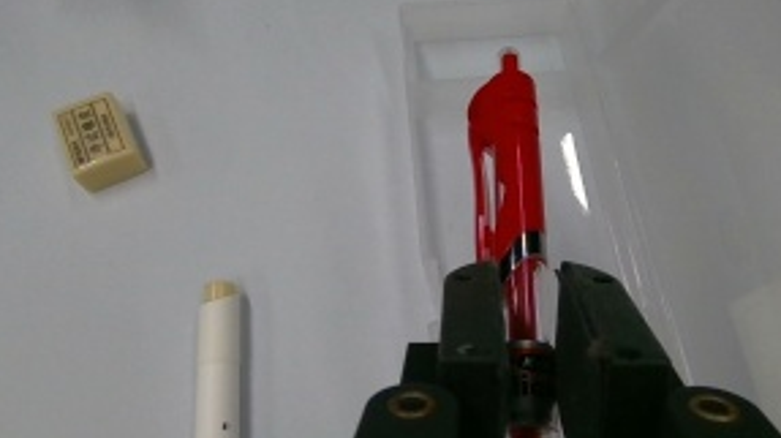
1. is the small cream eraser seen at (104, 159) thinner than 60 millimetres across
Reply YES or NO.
YES
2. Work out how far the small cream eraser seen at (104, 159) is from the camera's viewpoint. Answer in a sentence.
I'd estimate 212 millimetres.
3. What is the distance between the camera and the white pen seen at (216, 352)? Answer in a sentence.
It's 183 millimetres away.
